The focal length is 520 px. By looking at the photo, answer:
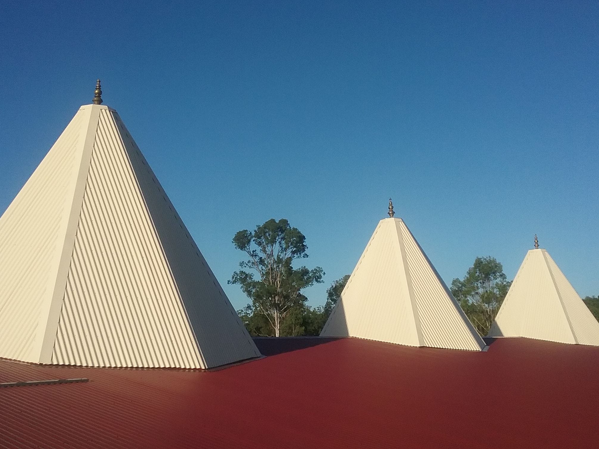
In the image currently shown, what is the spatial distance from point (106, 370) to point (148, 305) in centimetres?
138

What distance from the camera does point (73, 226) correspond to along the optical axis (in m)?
8.99

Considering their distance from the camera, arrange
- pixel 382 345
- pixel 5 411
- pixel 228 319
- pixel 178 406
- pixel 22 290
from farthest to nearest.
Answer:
1. pixel 382 345
2. pixel 228 319
3. pixel 22 290
4. pixel 178 406
5. pixel 5 411

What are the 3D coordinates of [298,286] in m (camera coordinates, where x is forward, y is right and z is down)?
(30.26, -0.07, 3.63)

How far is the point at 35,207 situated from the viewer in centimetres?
981

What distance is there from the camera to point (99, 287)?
8588 mm

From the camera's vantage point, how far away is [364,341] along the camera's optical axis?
15.2m

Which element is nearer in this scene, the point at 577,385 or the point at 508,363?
the point at 577,385

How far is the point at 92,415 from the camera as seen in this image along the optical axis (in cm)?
525

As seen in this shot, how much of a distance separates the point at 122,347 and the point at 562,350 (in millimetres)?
13563

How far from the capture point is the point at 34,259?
8.89m

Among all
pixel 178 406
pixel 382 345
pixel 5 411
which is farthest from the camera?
pixel 382 345

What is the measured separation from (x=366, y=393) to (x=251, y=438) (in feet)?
10.0

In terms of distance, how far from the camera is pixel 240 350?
10521 mm

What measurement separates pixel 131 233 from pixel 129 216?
0.37m

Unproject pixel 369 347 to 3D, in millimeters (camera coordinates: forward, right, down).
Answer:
(13780, 1829, 3250)

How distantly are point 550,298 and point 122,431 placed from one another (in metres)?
18.0

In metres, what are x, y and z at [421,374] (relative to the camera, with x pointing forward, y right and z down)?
(9.87, 2.28, 2.82)

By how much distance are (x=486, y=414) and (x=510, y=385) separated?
266 centimetres

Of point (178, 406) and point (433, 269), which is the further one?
point (433, 269)

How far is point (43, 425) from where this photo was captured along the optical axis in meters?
4.71

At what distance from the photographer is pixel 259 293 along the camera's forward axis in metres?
29.7

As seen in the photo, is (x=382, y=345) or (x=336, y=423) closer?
(x=336, y=423)
